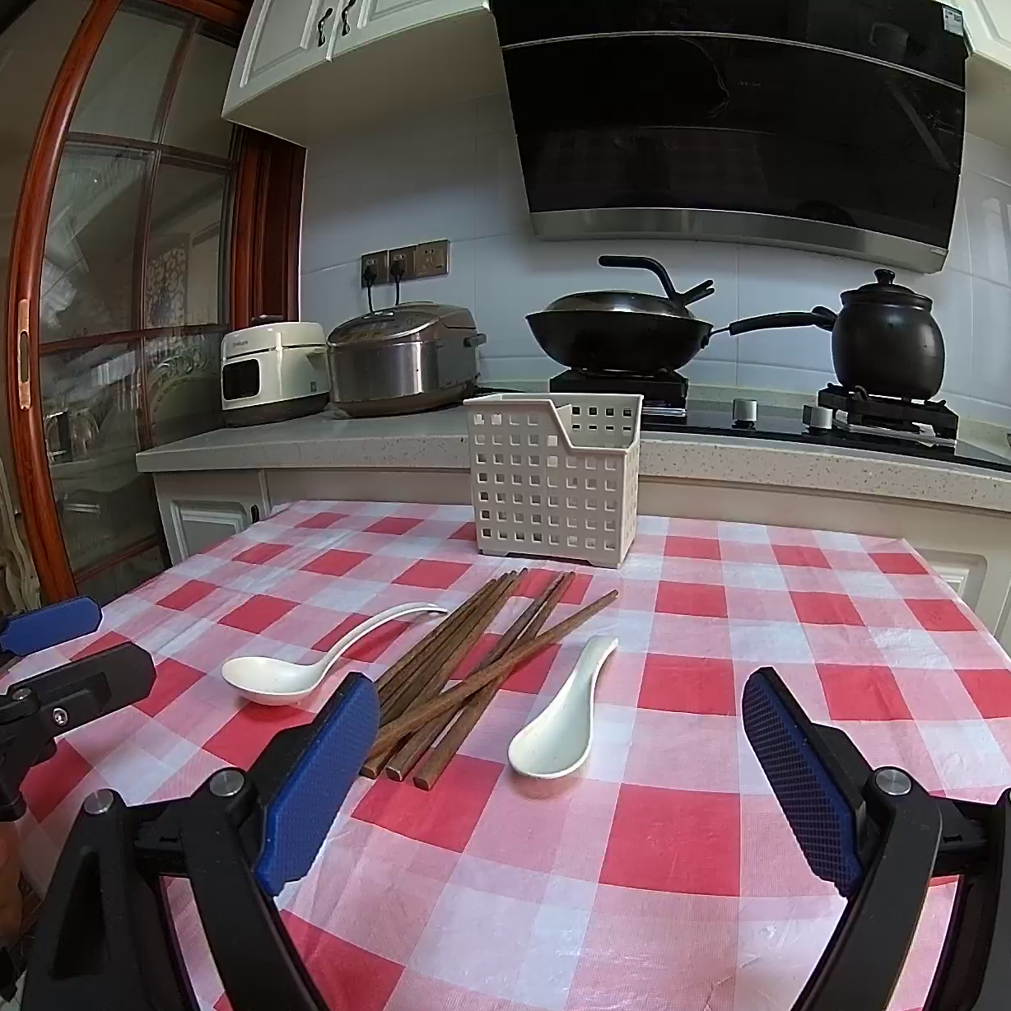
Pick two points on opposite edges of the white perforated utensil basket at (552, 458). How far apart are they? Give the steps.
Real span ≈ 14.6 cm
Opposite edges: (550, 556), (553, 395)
Span in the image = √((553 − 550)² + (556 − 395)²) = 161 px
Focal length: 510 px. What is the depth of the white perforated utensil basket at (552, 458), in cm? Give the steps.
Depth = focal length × real span ÷ span in the image = 510 × 14.6 ÷ 161 = 46.2 cm
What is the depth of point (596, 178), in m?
0.820
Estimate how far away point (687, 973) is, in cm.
12.5
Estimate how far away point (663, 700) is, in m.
0.277
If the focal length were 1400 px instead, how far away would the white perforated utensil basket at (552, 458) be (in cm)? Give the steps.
Depth = focal length × real span ÷ span in the image = 1400 × 14.6 ÷ 161 = 127.0 cm
